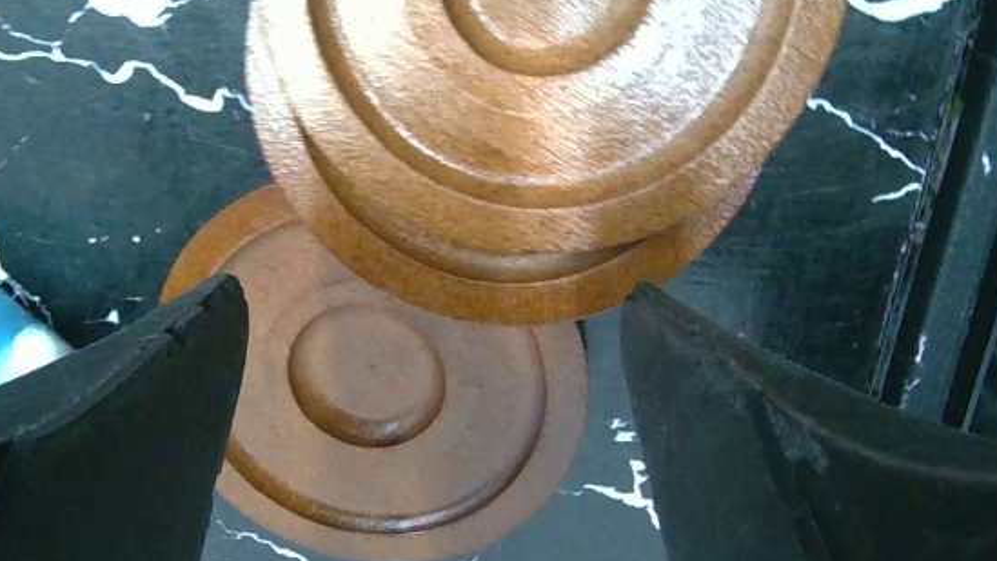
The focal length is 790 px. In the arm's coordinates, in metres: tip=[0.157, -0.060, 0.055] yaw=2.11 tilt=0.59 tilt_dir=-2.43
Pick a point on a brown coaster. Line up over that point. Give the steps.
Brown coaster: at (411, 413)
Going straight down, the gripper lands at: (440, 261)
Gap right in the picture ~ -0.009 m
Gap up in the picture ~ -0.050 m
Picture right, in the arm's axes = (cos(yaw), sin(yaw)) = (cos(2.11), sin(2.11)) = (-0.513, 0.858)
Picture up, in the arm's axes = (-sin(yaw), cos(yaw)) = (-0.858, -0.513)
Move = gap right * picture right + gap up * picture up = -0.009 * (-0.513, 0.858) + (-0.050) * (-0.858, -0.513) = (0.048, 0.018) m
New position = tip + move = (0.157, -0.060) + (0.048, 0.018) = (0.205, -0.042) m
Distance to move = sqrt(0.048**2 + 0.018**2) = 0.051 m
Lined up already (within 0.02 m)? 0.051 >= 0.02, so no
